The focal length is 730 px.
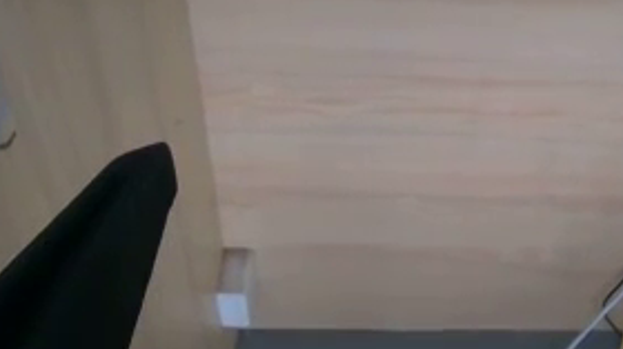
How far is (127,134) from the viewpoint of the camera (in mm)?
559

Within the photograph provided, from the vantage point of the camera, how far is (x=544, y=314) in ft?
3.60

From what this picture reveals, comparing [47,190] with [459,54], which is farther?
[459,54]

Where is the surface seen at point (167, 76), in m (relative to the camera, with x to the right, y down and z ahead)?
(-0.123, -0.083, 0.664)

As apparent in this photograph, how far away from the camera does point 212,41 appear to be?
75.5cm

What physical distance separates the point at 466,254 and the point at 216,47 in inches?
17.84

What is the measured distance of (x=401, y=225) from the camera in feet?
3.14

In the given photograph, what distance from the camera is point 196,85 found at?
2.556 feet

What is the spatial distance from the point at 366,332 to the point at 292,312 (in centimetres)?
11.6

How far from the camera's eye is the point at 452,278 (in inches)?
40.73

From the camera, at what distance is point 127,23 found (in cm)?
55.2

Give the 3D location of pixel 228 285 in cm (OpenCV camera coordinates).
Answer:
(-10.8, 14.9, 99.0)

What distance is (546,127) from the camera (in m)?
0.83

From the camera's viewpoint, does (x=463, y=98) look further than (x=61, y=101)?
Yes

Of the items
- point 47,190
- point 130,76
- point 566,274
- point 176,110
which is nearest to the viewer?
point 47,190

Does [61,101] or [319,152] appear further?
[319,152]

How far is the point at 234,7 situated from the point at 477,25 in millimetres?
239

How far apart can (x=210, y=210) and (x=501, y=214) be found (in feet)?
1.20

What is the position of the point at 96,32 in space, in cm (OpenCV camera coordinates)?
(-13.4, -8.8, 48.8)

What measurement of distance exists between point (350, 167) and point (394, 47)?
7.08 inches

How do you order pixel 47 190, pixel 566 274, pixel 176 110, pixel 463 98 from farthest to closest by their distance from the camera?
pixel 566 274
pixel 463 98
pixel 176 110
pixel 47 190

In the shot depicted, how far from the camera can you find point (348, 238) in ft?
3.21

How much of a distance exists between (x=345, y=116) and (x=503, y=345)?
0.49 meters
